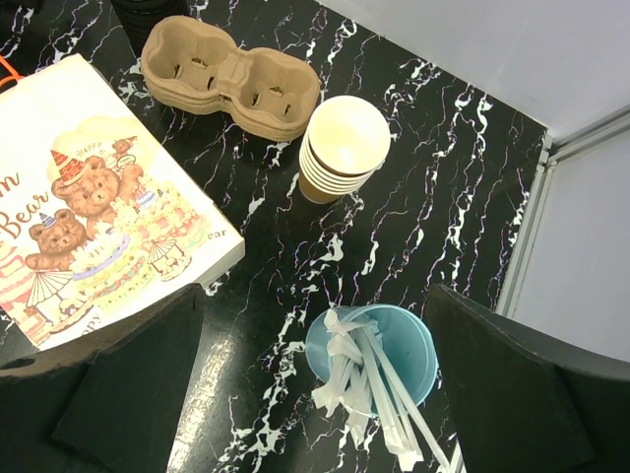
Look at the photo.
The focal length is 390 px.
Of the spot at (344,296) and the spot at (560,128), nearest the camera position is the spot at (344,296).
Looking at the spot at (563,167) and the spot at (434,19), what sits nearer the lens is the spot at (434,19).
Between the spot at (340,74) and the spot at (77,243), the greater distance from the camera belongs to the spot at (340,74).
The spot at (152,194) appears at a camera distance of 39.6 cm.
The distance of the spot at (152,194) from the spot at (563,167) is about 64.2 cm.
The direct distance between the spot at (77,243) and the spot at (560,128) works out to 72.5 cm.
